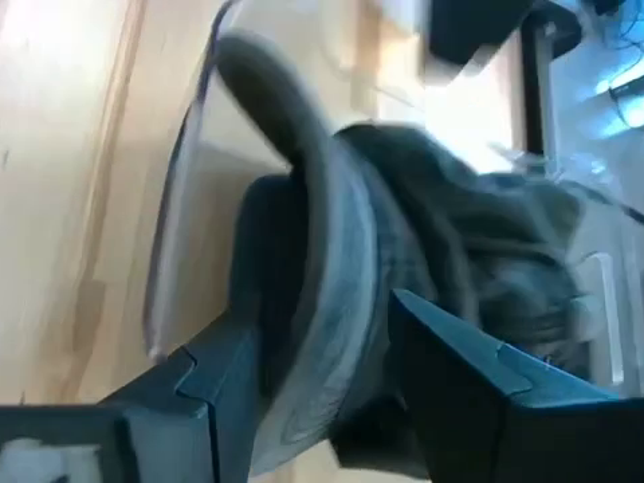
So how far is the surface at [167, 262] from the surface at [499, 181]? Tell me briefly. 6.3 inches or so.
Depth estimate for the surface at [220, 310], please. Tell me briefly. 8.7 inches, roughly.
closer to camera: the surface at [167, 262] or the surface at [451, 452]? Tell me briefly. the surface at [451, 452]
Please tell me the depth of the surface at [36, 101] as seen from the camera. Tell me briefly. Around 7.4 inches.
